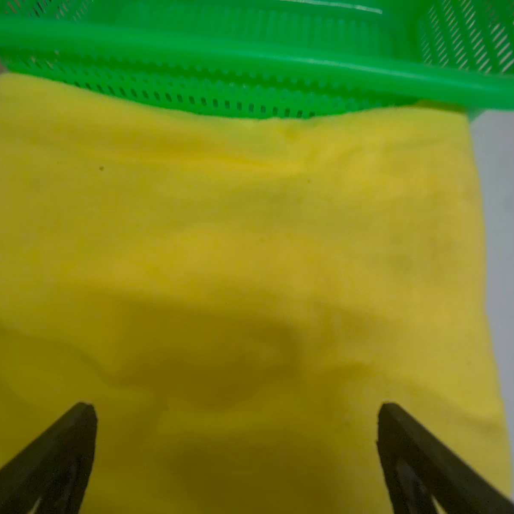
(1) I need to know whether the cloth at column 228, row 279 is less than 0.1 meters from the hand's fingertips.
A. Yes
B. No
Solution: A
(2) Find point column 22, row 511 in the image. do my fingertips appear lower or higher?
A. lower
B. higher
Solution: B
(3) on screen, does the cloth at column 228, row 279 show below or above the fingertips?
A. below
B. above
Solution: B
